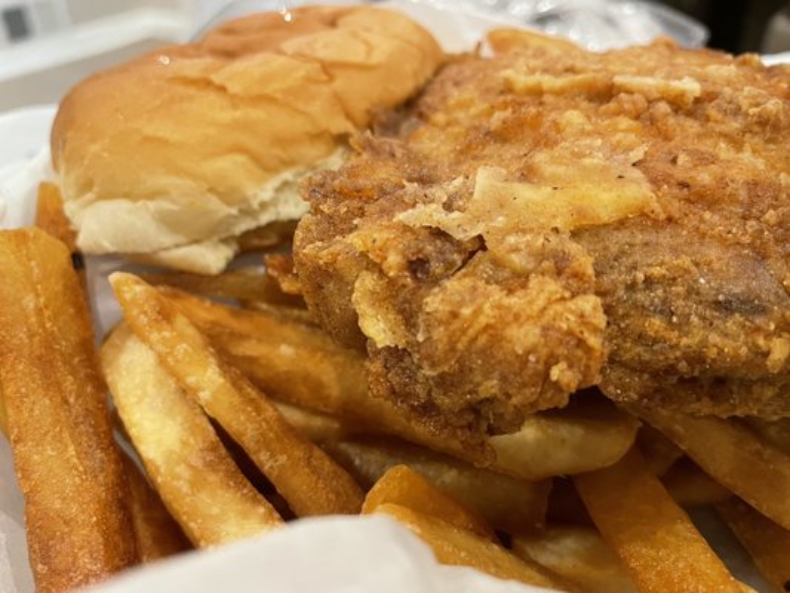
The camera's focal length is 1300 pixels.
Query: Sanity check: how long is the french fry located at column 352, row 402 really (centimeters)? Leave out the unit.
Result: 8.8
